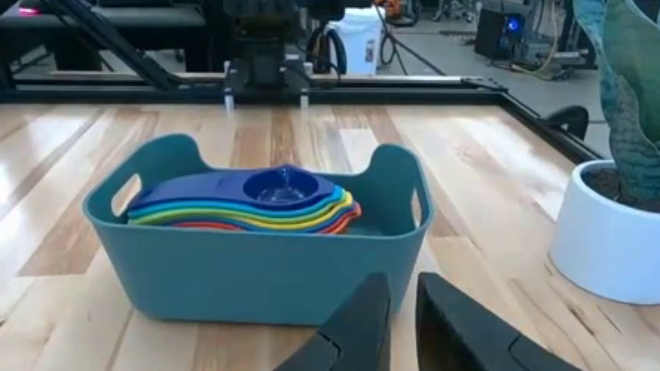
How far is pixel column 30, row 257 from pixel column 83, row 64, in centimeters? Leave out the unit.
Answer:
86.1
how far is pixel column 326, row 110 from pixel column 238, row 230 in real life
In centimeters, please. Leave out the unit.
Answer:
44.1
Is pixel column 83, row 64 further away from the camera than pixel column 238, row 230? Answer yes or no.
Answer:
Yes
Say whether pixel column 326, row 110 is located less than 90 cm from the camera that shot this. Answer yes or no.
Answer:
Yes
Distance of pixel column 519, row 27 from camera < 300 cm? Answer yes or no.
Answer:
No
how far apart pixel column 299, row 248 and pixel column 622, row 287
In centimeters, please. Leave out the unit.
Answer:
23.8
